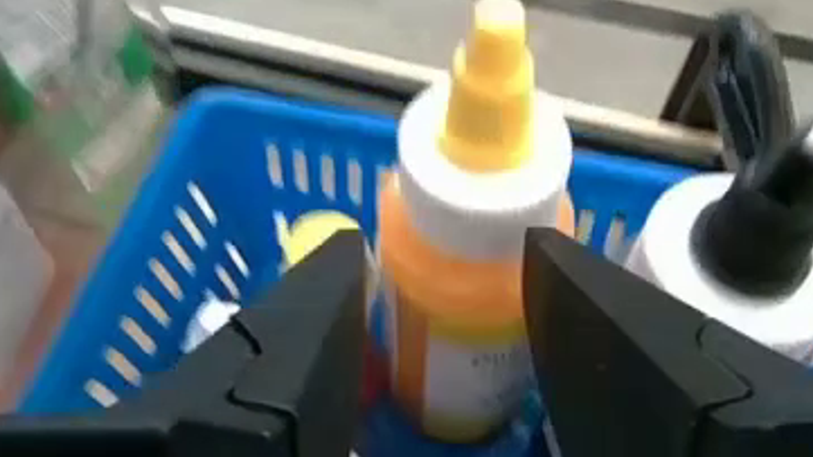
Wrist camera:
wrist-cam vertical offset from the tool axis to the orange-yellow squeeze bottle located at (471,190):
Up by 1 centimetre.
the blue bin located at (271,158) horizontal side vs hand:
Left.
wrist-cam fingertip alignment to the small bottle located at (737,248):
Right by 4 centimetres, up by 1 centimetre.
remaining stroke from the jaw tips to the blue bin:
9 centimetres.
